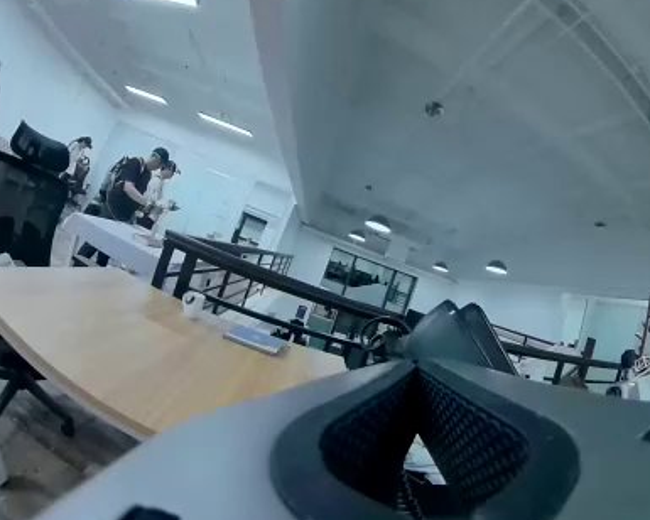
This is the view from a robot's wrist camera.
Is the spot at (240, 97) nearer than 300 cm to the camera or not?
No
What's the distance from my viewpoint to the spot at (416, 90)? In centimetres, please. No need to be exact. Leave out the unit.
265
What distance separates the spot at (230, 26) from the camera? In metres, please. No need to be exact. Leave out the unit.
2.87
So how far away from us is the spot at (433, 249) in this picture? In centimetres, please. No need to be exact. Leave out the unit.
655
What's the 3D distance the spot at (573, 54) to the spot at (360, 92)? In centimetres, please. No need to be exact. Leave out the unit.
268
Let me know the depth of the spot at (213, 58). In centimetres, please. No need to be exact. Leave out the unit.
370
